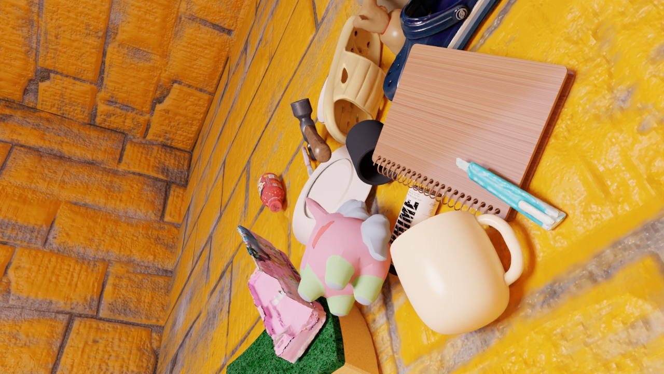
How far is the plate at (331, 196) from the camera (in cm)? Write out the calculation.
Edges: (296, 239), (371, 185)
True size across the line of sight: about 16.1 cm
Size in the image = sqrt((371 - 296)^2 + (239 - 185)^2) = 92 px
Focal length: about 480 px
Depth = focal length * true size / size in the image = 480 * 16.1 / 92 = 84.0 cm
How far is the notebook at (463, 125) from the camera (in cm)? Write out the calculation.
Edges: (500, 56), (446, 205)
True size across the line of sight: about 18.1 cm
Size in the image = sqrt((500 - 446)^2 + (205 - 56)^2) = 158 px
Depth = focal length * true size / size in the image = 480 * 18.1 / 158 = 55.0 cm
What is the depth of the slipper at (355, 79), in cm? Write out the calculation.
Edges: (374, 33), (338, 142)
True size across the line of sight: about 19.5 cm
Size in the image = sqrt((374 - 338)^2 + (142 - 33)^2) = 115 px
Depth = focal length * true size / size in the image = 480 * 19.5 / 115 = 81.4 cm
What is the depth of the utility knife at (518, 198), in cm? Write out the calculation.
Edges: (456, 164), (560, 223)
True size across the line of sight: about 11.6 cm
Size in the image = sqrt((560 - 456)^2 + (223 - 164)^2) = 120 px
Depth = focal length * true size / size in the image = 480 * 11.6 / 120 = 46.4 cm
